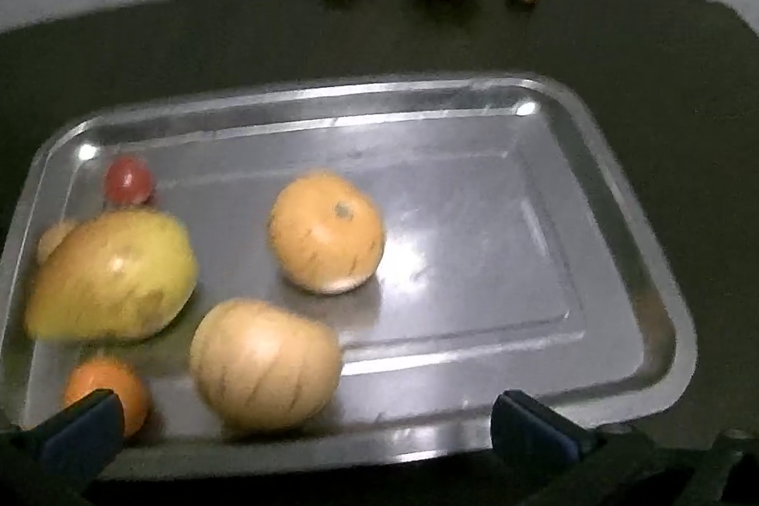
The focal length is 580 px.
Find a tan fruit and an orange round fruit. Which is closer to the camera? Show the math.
Tan fruit: at (264, 365), depth ≈ 18.0 cm
Orange round fruit: at (325, 232), depth ≈ 21.4 cm
Comparison: 18.0 < 21.4
Closer: tan fruit
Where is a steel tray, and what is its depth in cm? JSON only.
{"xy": [598, 214], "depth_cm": 25.3}
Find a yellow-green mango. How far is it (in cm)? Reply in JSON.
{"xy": [113, 277], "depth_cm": 20.2}
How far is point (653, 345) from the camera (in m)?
0.213
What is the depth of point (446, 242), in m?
0.251
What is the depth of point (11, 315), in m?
0.222
